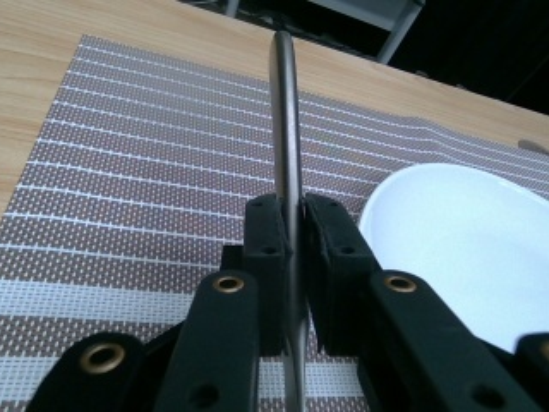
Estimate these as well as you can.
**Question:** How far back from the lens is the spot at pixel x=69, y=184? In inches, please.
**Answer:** 5.4in

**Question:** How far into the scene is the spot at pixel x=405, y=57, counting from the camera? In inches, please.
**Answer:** 80.5in

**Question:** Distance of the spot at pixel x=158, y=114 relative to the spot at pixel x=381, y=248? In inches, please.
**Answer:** 4.8in

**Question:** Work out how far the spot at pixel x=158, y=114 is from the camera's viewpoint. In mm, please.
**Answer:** 182mm

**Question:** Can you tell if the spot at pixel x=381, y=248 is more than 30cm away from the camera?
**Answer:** no

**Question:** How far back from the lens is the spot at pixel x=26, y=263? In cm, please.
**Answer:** 11.5cm

